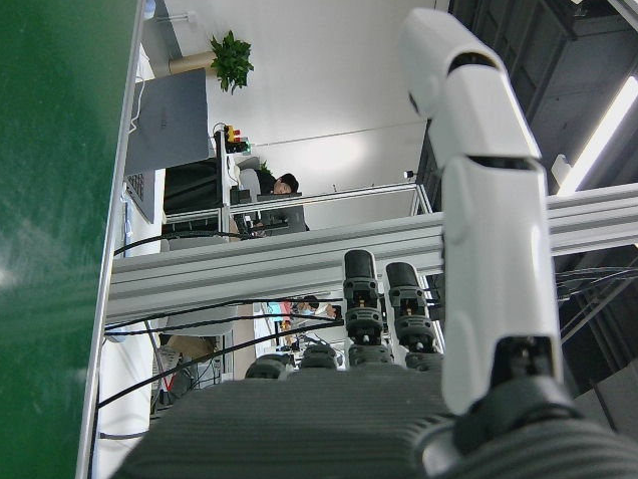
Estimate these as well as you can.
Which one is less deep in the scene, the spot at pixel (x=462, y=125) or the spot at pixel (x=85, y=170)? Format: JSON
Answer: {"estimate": "spot at pixel (x=462, y=125)"}
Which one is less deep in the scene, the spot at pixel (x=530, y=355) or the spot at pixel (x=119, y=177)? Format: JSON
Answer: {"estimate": "spot at pixel (x=530, y=355)"}
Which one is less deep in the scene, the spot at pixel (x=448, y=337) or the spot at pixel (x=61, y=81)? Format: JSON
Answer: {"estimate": "spot at pixel (x=448, y=337)"}
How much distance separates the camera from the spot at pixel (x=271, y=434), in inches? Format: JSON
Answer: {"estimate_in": 3.7}
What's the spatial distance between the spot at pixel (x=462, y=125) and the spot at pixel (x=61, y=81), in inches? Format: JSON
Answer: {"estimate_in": 11.5}
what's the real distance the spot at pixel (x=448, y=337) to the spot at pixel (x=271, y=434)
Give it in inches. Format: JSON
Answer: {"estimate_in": 1.6}
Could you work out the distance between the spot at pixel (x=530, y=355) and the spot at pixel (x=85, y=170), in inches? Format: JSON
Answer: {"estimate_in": 12.5}
